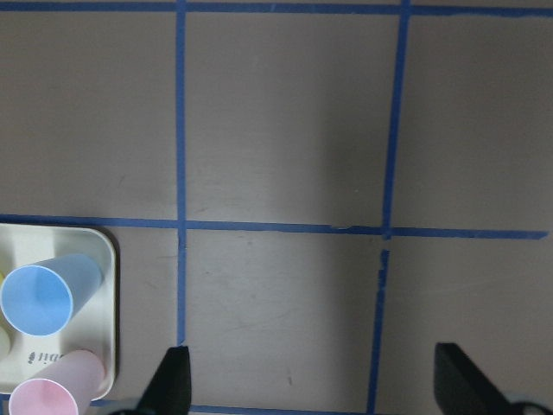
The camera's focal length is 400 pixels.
The cup seen at (43, 294), left or right of the fingertips, and how much? [mm] Format: JSON Positive means right.
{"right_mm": -286}

How far ahead of your fingertips is the cup seen at (43, 294), counting only the way the gripper faces? [mm] Format: JSON
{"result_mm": 292}

